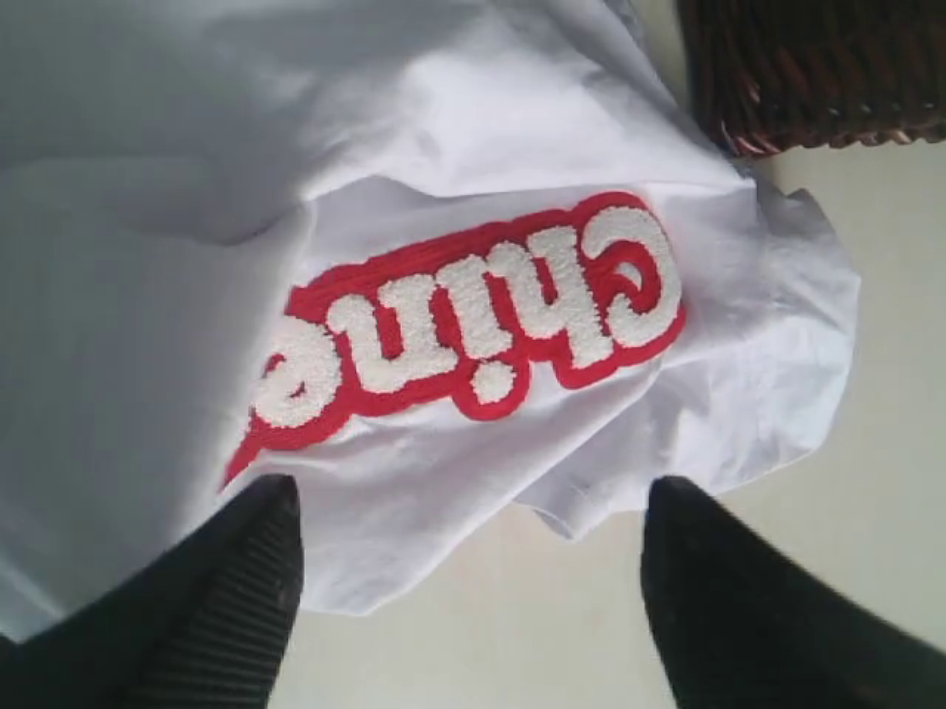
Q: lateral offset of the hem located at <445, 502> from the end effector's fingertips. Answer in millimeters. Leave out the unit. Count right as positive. -11
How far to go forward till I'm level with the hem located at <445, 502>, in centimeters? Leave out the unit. 17.1
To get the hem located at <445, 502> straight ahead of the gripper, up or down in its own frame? down
